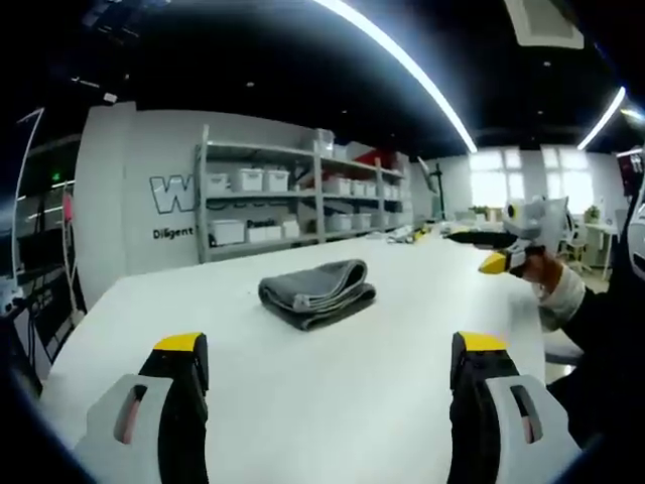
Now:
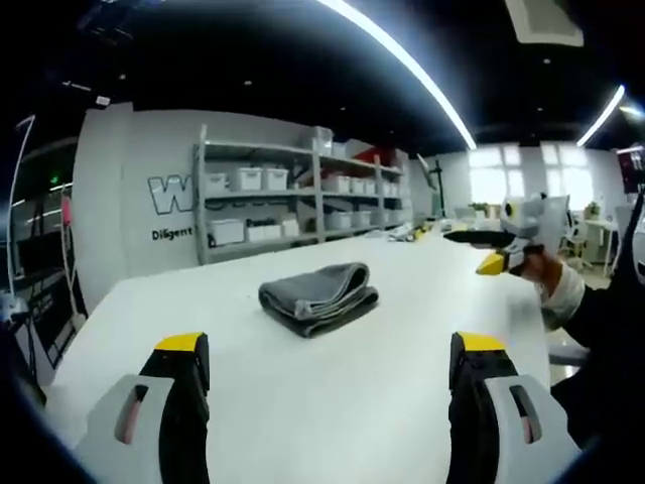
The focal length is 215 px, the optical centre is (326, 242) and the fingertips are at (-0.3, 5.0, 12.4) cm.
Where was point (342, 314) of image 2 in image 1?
[340, 308]
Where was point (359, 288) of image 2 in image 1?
[357, 284]
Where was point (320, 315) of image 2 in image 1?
[318, 308]
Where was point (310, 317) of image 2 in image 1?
[308, 310]
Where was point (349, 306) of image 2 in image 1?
[347, 300]
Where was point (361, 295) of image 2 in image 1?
[358, 291]
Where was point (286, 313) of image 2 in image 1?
[285, 306]
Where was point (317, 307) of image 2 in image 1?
[316, 301]
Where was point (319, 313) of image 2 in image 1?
[318, 306]
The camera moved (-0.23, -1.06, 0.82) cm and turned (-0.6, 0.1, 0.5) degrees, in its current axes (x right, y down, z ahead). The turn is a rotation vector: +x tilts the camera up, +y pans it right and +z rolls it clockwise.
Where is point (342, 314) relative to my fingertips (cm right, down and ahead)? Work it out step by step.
Same point in image 1: (340, 308)
Lens distortion: small
Without the rotation = (340, 308) rotated by (0.6, -0.1, -0.5) degrees = (340, 305)
Disparity in y = 305 - 314 = -9 px, too small to triangulate
Estimated depth ≈ 33.7 cm
Right of the camera ≈ 2.6 cm
Down from the camera ≈ 11.8 cm
From the fingertips = (right, down, depth) - fingertips = (2.6, 11.8, 33.7) - (-0.3, 5.0, 12.4) = (2.9, 6.8, 21.3) cm
If I closed now, would that point be between the fingertips? no
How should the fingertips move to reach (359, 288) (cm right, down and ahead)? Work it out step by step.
Same point in image 1: (357, 284)
Lens distortion: small
Without the rotation = (357, 284) rotated by (0.6, -0.1, -0.5) degrees = (357, 281)
Disparity in y = 281 - 288 = -7 px, too small to triangulate
Estimated depth ≈ 37.1 cm
Right of the camera ≈ 5.8 cm
Down from the camera ≈ 8.3 cm
From the fingertips = (right, down, depth) - fingertips = (5.8, 8.3, 37.1) - (-0.3, 5.0, 12.4) = (6.1, 3.3, 24.7) cm
If I closed now, would that point be between the fingertips? no
